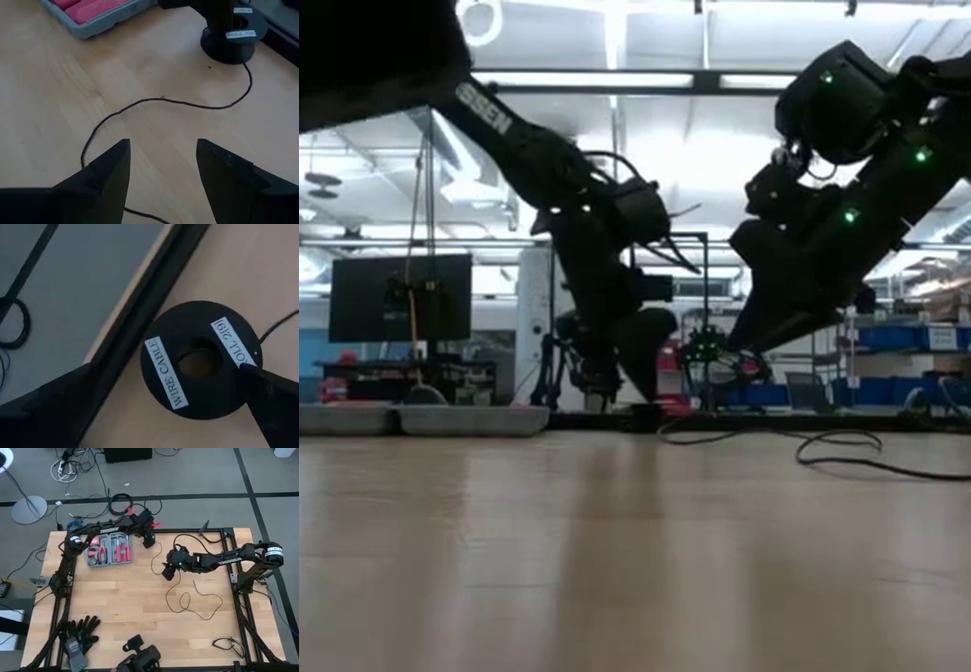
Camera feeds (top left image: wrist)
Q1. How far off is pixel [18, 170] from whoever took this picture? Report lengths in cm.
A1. 17.3cm

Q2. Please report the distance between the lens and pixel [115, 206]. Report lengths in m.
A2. 0.074m

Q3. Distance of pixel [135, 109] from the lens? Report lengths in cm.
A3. 20.8cm

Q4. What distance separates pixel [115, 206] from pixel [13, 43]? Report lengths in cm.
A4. 26.3cm

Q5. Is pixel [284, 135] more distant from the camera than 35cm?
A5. no

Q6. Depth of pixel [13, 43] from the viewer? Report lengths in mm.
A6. 247mm

